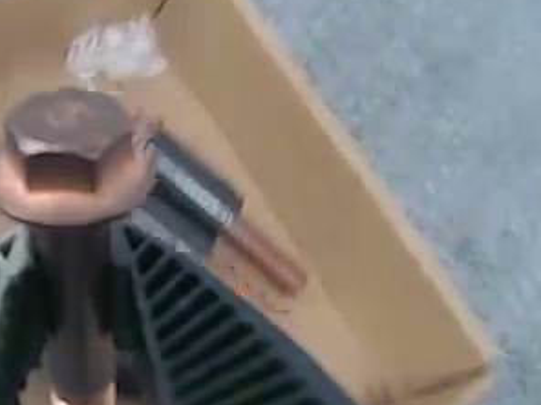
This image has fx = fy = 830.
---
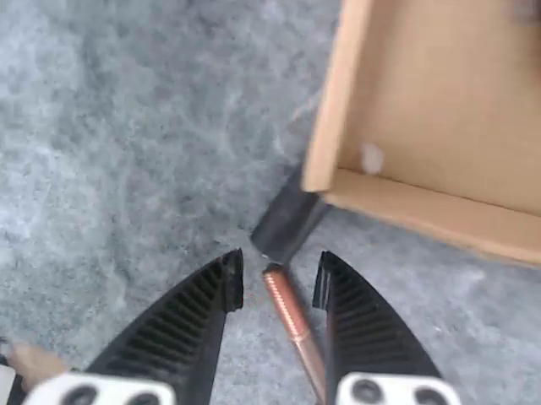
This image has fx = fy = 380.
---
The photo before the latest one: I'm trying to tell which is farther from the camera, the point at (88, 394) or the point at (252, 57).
the point at (252, 57)
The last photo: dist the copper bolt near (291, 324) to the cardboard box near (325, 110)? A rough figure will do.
95 mm
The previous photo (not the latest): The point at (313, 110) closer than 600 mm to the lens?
yep
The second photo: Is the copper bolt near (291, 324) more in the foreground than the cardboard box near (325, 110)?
nope
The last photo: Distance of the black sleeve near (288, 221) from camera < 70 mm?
nope
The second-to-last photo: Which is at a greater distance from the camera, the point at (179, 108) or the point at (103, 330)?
the point at (179, 108)
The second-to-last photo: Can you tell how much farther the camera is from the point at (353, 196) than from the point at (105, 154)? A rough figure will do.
213 mm
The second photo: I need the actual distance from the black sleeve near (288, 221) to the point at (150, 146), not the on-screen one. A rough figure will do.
63 mm
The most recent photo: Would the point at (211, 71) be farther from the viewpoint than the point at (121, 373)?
yep
